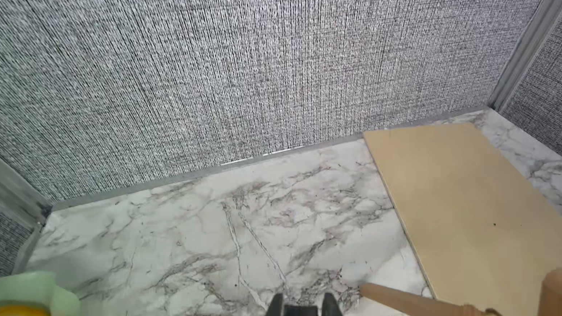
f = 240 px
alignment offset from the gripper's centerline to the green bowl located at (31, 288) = Left: 36.4 cm, down: 19.8 cm.
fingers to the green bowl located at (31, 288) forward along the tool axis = 16.2 cm.
